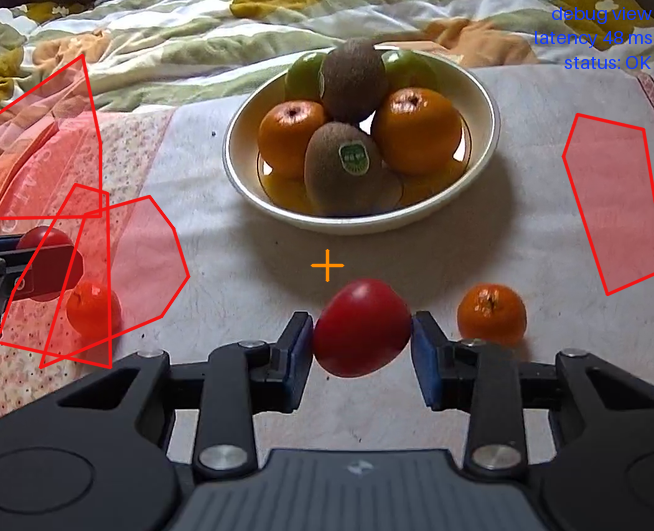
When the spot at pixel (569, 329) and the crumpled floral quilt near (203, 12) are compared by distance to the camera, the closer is the spot at pixel (569, 329).
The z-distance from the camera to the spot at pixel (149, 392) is 7.9cm.
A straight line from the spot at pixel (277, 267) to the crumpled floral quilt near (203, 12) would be 90.3cm long.
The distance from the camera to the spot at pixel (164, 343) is 28.4cm.
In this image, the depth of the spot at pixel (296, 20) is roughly 83.4cm.
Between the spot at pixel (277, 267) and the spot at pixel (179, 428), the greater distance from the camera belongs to the spot at pixel (277, 267).
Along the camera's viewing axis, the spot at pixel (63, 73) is 92.4cm out.
